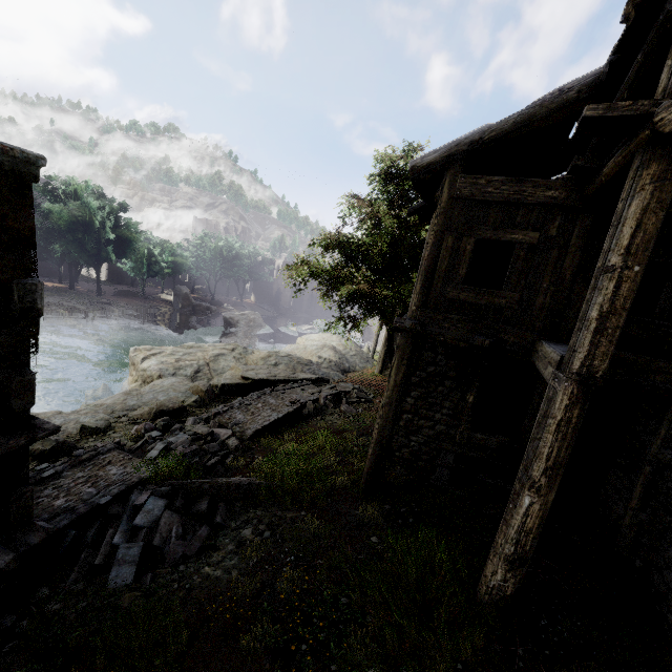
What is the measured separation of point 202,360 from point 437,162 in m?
16.5

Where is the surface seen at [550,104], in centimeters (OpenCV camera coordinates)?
(365, -394, 572)

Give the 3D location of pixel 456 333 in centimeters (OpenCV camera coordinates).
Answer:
(243, -5, 679)

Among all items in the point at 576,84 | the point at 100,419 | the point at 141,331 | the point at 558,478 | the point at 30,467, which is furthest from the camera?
the point at 141,331

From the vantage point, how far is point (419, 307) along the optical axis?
279 inches

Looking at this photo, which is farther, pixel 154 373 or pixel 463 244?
pixel 154 373

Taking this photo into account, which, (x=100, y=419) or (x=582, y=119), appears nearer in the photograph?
(x=582, y=119)

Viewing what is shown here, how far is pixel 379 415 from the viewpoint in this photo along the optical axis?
7535mm

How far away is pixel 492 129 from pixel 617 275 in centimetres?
395

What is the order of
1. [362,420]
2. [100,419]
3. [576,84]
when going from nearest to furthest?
[576,84] < [100,419] < [362,420]

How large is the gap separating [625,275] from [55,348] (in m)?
32.4

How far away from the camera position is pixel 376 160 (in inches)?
622

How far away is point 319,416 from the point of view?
45.1 feet

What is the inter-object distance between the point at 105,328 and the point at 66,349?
20.1ft

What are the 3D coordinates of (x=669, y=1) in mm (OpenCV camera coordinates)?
(3490, -3501, 3518)

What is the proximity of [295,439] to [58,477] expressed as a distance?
607 centimetres

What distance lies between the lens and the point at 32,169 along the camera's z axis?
13.8 feet

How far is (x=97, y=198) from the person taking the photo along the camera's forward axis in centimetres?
3697

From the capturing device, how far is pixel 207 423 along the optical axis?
11.5 m

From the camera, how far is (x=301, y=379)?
18.5 meters

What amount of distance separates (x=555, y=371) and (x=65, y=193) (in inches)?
1926

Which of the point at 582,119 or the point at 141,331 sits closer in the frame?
the point at 582,119

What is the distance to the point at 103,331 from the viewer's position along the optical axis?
31203mm
